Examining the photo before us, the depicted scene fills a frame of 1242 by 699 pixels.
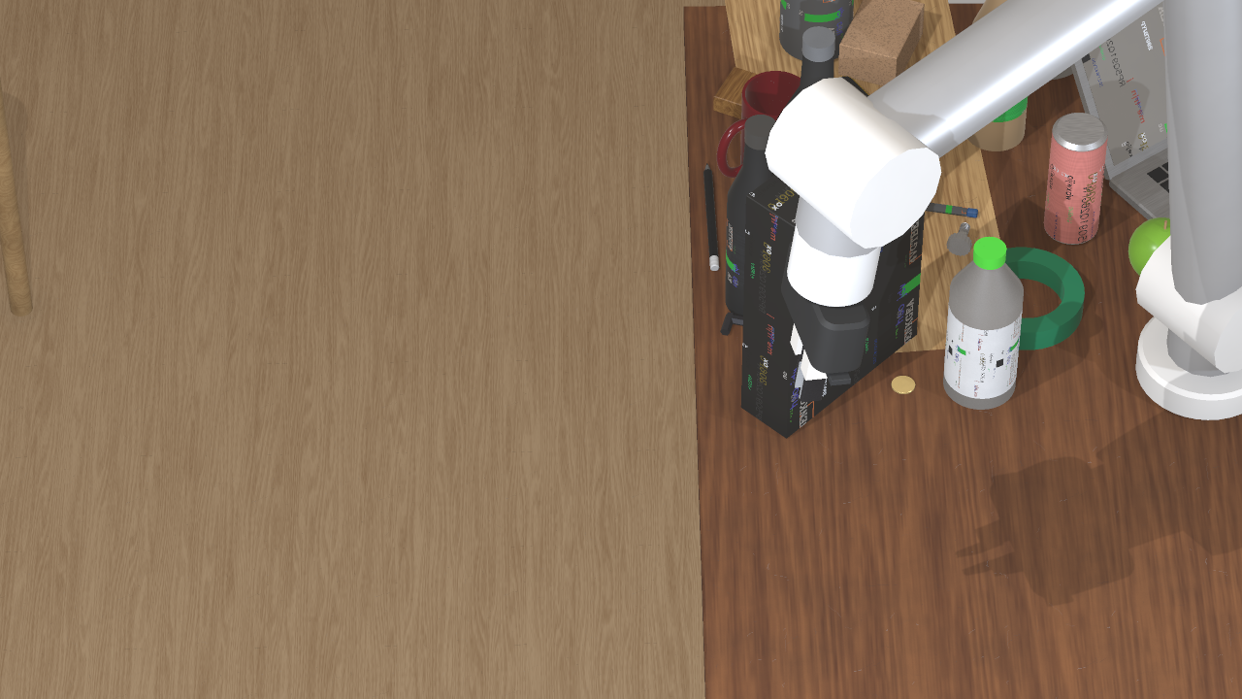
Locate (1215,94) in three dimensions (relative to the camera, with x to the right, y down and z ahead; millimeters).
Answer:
(515, -221, 3878)

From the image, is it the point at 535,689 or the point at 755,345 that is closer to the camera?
the point at 755,345

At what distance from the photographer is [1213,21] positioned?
149.80 inches

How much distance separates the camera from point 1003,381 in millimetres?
4182

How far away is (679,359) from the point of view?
548.7 cm

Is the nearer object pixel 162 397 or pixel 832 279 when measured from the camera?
pixel 832 279

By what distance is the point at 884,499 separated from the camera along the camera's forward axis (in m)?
4.124

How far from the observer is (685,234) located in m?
5.636

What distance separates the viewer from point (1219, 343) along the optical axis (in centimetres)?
410.3

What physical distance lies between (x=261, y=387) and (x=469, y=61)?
2.066 feet

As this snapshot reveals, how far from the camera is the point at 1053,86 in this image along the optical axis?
450.4 cm

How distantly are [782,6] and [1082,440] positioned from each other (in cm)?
60.2

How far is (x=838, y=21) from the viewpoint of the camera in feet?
14.727

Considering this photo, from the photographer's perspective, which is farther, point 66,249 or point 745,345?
point 66,249

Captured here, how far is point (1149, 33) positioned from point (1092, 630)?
68.5 centimetres

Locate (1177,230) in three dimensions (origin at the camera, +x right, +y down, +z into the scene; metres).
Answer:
(0.504, -0.108, 4.053)

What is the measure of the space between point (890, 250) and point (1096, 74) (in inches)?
14.39
